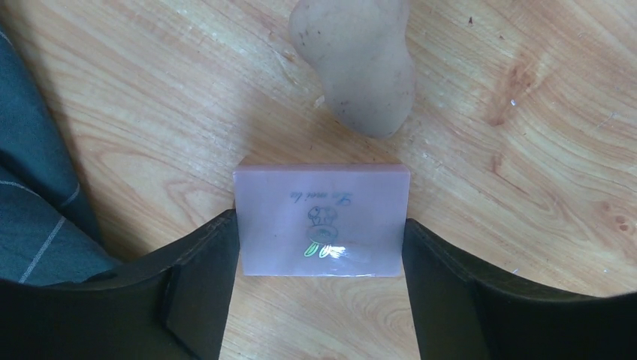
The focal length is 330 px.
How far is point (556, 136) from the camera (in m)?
0.139
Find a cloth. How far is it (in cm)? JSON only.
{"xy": [52, 250], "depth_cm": 12.4}
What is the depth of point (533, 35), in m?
0.125
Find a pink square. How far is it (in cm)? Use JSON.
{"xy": [321, 213], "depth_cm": 13.6}
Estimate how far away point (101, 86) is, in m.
0.130
